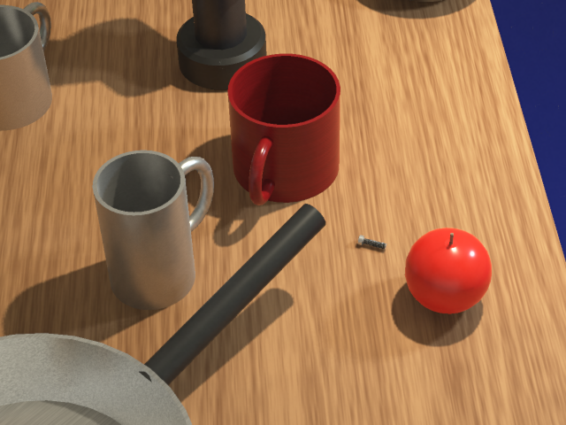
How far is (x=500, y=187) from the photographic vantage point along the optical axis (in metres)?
1.03

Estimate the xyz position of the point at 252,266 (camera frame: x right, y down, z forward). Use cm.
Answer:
(-2.1, 3.8, 89.1)

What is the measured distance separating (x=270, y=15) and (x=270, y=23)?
1.2 centimetres

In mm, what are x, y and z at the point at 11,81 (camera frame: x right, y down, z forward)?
(-224, -108, 1055)

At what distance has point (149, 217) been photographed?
0.88 metres

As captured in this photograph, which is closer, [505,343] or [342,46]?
[505,343]

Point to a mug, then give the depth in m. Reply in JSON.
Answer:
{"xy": [154, 236], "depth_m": 0.894}

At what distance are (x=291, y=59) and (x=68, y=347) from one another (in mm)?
304

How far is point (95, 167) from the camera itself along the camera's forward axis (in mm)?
1056

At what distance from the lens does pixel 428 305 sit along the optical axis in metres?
0.92

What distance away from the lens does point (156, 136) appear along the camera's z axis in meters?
1.08

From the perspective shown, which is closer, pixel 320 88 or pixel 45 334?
pixel 45 334

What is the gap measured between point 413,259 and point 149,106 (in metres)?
0.31

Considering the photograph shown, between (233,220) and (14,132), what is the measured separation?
0.718 ft

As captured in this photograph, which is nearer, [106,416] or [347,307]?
[106,416]

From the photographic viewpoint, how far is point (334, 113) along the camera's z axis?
985mm

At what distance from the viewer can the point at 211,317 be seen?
873mm

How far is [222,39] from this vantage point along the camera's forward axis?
1095 mm
